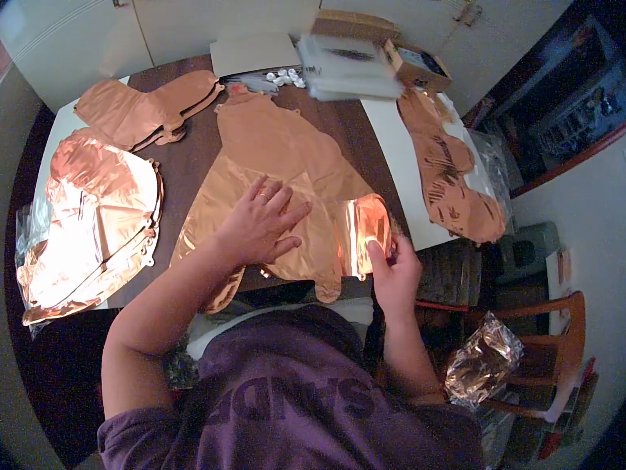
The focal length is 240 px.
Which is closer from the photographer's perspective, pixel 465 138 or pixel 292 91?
pixel 292 91

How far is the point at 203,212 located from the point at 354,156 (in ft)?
0.955

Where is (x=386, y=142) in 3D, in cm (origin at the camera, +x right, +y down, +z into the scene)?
(15.6, -19.3, 46.3)

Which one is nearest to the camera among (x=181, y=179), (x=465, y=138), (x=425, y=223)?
(x=181, y=179)

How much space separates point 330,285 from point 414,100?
49.4 cm

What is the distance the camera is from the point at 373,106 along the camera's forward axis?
47.8cm

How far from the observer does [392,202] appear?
0.433m

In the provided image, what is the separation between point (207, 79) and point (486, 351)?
119.1 cm

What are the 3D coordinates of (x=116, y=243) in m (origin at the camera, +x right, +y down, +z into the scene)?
(-0.328, 0.017, 0.303)

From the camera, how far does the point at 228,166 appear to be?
1.242ft

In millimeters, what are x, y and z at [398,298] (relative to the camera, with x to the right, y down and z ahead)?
(119, 88, 312)

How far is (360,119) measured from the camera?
46.6 centimetres

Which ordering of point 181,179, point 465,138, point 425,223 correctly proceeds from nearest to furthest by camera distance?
point 181,179
point 425,223
point 465,138

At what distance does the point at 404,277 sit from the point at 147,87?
0.657 meters

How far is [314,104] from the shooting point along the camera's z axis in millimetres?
449

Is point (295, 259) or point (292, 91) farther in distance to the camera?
point (292, 91)

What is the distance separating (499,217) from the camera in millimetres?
475

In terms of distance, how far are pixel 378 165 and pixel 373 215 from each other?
0.131m

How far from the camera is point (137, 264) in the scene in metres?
0.311

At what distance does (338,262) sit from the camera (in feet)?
1.263

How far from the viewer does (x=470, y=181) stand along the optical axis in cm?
49.1

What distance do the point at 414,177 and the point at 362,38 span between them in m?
0.431
